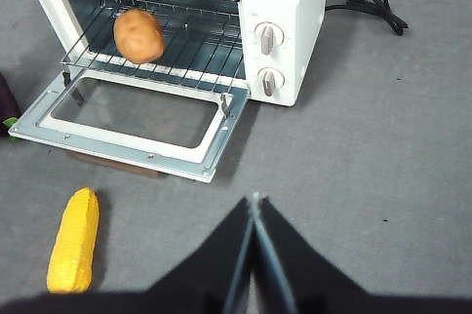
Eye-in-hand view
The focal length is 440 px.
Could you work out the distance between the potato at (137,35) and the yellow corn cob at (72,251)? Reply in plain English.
Roughly 10.6in.
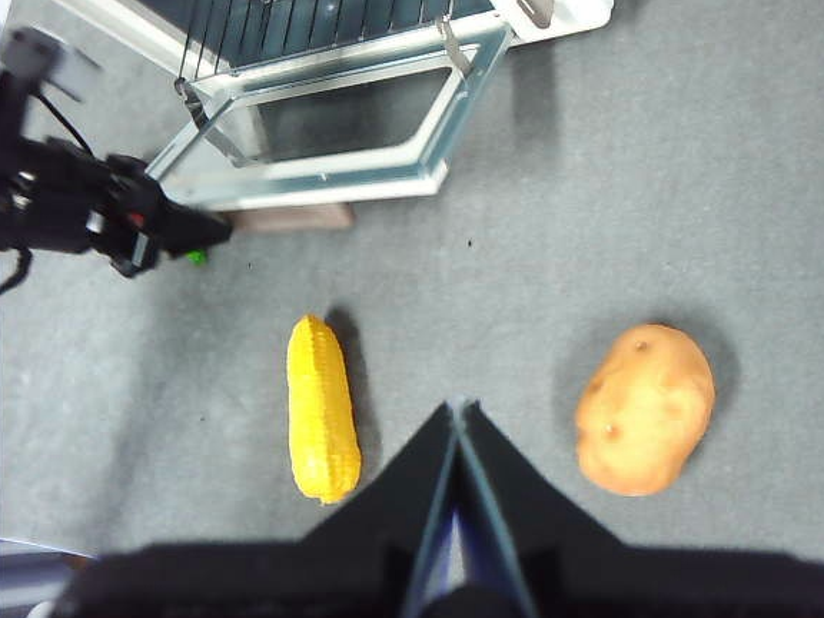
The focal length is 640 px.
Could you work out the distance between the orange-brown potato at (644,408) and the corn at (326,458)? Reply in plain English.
Roughly 8.5in.
